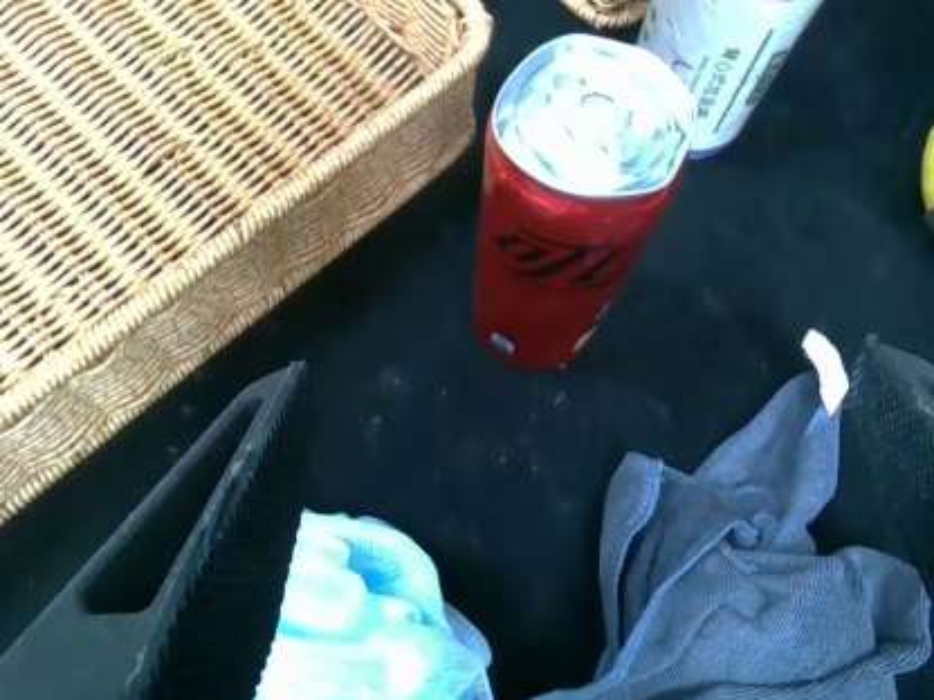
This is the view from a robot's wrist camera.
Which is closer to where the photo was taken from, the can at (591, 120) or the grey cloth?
the can

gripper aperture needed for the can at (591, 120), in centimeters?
around 5.0cm

